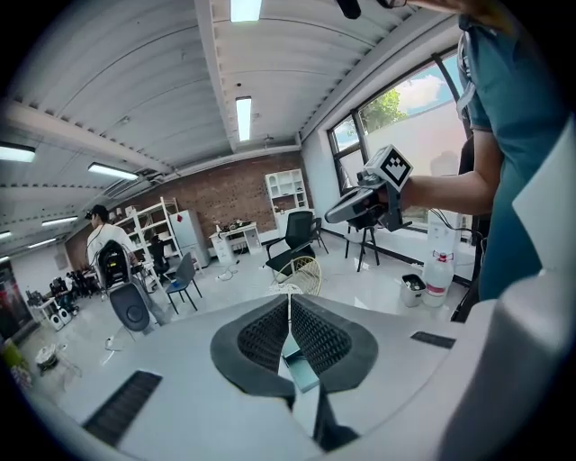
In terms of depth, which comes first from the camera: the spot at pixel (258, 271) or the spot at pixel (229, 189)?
Closer: the spot at pixel (258, 271)
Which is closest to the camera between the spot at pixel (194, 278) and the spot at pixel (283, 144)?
the spot at pixel (194, 278)
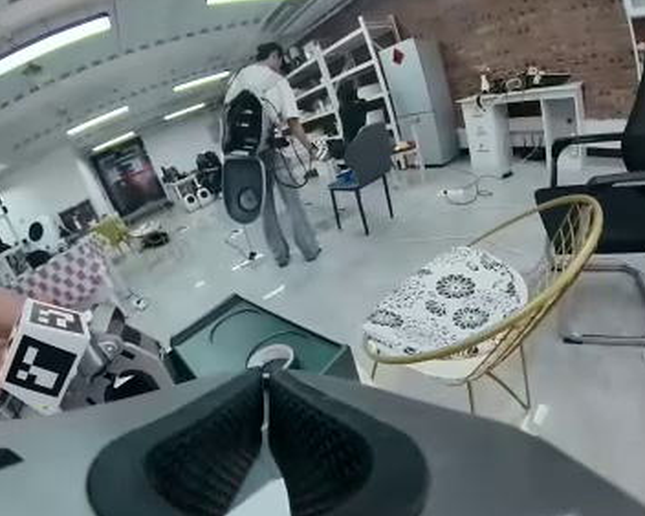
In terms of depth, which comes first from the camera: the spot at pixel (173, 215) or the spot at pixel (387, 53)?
Closer: the spot at pixel (387, 53)
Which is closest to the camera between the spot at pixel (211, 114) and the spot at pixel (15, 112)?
the spot at pixel (15, 112)
